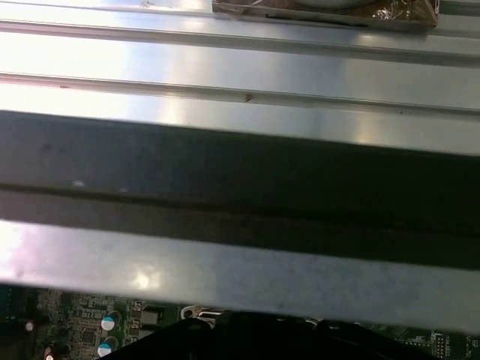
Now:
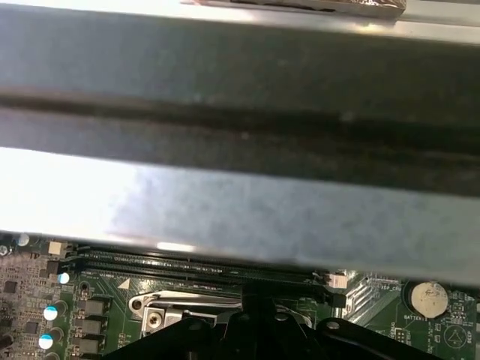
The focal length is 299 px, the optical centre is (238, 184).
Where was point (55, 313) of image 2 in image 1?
[111, 323]
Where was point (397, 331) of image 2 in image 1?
[437, 336]
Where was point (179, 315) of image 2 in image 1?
hidden
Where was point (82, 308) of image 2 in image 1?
[135, 318]
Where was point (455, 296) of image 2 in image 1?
out of view
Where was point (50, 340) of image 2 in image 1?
[109, 349]
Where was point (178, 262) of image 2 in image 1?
hidden
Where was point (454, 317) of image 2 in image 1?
out of view
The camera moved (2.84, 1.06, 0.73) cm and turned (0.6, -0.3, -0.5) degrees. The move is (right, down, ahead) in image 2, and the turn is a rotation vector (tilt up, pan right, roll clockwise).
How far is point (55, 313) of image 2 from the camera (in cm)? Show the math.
Same point in image 1: (111, 323)
Lens distortion: small
With the camera's turn undone = (111, 323) rotated by (-0.6, 0.3, 0.5) degrees = (111, 325)
Disparity in x = 111 − 55 = 56 px
Pixels from centre = 111 − 238 = -127 px
Depth = (focal length × move right − pixels from centre × move ahead) / disparity = (299 × 2.84 − (-127) × 0.73) / 56 = (849.16 − (-92.71)) / 56 = 941.87 / 56 = 16.8 cm
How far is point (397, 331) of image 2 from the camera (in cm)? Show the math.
Same point in image 1: (437, 336)
Lens distortion: small
With the camera's turn undone = (437, 336) rotated by (-0.6, 0.3, 0.5) degrees = (439, 342)
Disparity in x = 439 − 397 = 42 px
Pixels from centre = 439 − 238 = 201 px
Depth = (focal length × move right − pixels from centre × move ahead) / disparity = (299 × 2.84 − 201 × 0.73) / 42 = (849.16 − 146.73) / 42 = 702.43 / 42 = 16.7 cm
